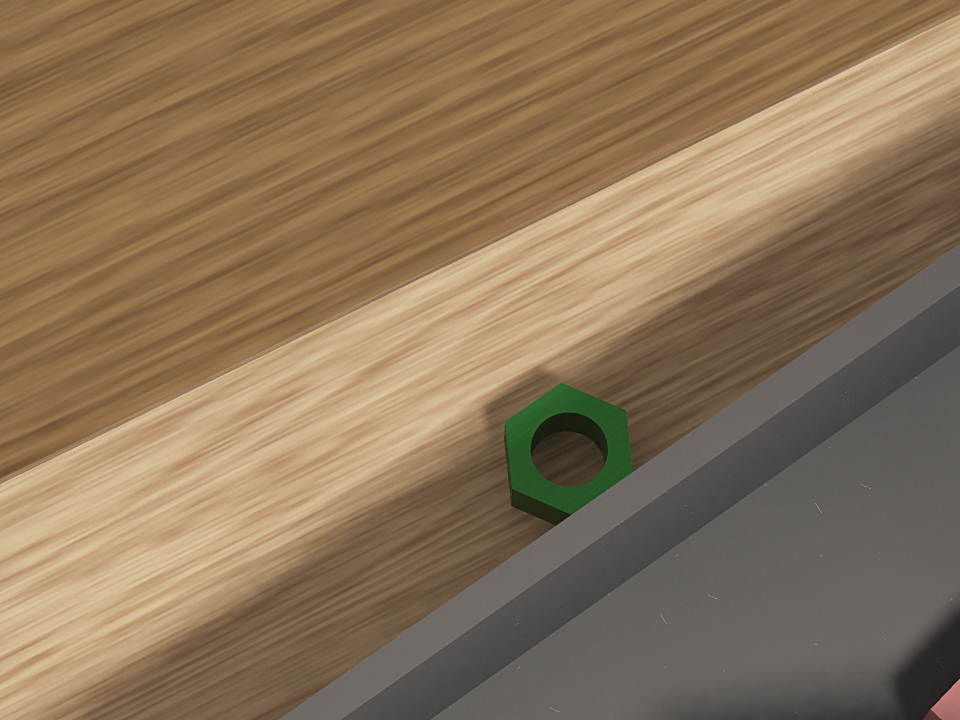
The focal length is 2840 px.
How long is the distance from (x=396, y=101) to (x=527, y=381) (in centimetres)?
89.8

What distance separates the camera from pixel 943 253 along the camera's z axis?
0.78 metres

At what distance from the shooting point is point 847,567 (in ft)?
2.46

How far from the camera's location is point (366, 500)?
75.7cm

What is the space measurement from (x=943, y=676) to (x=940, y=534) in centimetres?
3.8

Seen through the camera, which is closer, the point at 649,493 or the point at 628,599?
the point at 649,493

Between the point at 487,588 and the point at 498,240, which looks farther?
the point at 498,240

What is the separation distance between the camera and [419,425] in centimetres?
76.4

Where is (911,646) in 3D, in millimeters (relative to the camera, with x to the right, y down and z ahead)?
(113, 75, 743)

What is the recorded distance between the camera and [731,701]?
738mm

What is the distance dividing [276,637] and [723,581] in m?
0.12

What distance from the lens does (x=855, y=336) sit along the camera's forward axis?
693 mm

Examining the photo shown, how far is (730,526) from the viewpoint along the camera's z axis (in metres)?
0.75

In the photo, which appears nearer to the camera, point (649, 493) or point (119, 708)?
point (649, 493)

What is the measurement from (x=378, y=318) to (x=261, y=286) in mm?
846

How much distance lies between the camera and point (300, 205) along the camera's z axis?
5.345 feet

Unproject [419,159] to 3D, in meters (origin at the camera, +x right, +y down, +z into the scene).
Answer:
(-0.035, -0.116, 1.639)

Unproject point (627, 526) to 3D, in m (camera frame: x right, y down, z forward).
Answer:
(0.036, 0.040, 0.687)

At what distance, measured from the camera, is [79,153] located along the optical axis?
64.52 inches

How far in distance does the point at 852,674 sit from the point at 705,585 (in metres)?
0.04

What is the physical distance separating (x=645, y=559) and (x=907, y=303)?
0.10 m
